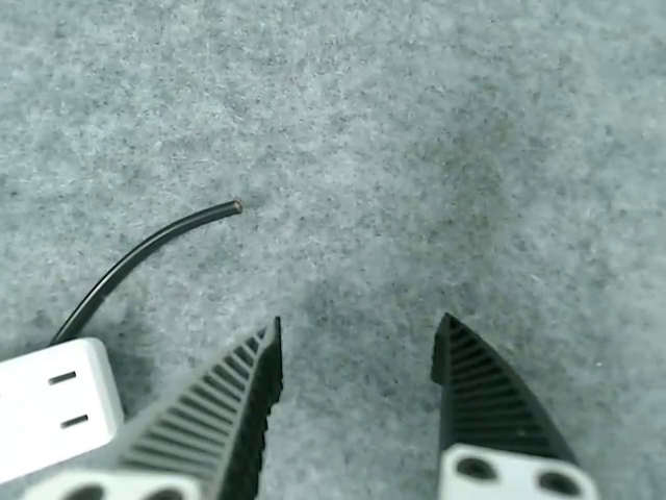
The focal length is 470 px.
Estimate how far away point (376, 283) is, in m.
0.14
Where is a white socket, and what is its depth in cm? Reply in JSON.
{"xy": [47, 406], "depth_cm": 11.3}
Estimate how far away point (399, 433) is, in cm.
13.6
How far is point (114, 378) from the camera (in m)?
0.14
